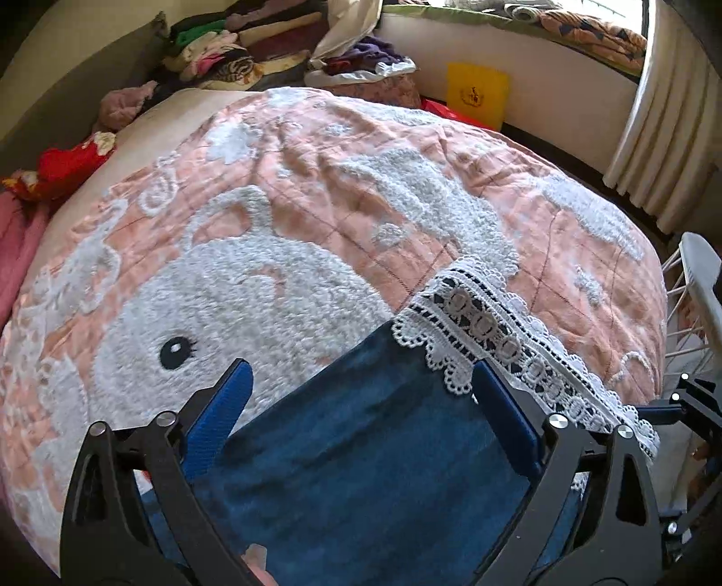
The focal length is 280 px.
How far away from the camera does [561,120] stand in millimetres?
871

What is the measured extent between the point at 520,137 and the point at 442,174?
1.312 metres

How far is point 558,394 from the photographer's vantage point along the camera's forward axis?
0.113m

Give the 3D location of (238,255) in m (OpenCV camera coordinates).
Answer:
(-0.095, -0.025, 0.203)

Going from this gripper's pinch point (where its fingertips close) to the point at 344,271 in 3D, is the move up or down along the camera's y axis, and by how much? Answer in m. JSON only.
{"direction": "up", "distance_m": 0.045}

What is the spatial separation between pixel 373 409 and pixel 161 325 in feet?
0.552

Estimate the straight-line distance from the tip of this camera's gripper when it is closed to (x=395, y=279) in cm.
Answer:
6.1

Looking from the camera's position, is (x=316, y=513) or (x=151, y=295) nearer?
(x=316, y=513)

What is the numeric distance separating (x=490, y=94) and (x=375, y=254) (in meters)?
1.354

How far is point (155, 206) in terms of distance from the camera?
260 millimetres

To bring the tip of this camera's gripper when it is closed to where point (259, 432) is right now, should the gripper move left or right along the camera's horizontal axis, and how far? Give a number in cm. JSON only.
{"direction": "left", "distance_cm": 4.8}

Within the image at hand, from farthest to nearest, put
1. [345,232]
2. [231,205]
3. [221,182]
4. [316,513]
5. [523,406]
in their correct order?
[221,182] → [231,205] → [345,232] → [316,513] → [523,406]

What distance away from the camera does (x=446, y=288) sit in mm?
137

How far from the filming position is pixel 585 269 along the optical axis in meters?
0.170

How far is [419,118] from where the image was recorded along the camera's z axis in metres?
0.301

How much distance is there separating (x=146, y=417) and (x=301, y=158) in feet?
0.903

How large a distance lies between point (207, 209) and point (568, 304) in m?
0.325

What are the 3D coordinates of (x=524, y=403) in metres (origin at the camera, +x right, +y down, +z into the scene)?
(0.053, 0.038, 0.073)

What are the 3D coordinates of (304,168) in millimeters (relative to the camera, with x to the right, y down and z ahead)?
(-55, -119, 255)

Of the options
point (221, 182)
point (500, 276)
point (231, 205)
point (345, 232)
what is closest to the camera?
point (500, 276)

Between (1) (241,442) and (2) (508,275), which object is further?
(2) (508,275)

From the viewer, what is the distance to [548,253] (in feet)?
0.590

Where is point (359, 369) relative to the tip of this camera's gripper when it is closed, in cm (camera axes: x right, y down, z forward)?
(0.0, 0.4, -0.3)

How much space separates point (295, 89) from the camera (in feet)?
1.536

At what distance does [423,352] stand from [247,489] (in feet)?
0.362

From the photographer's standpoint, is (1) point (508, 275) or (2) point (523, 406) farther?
(1) point (508, 275)

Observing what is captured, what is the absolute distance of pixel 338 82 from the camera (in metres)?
1.011
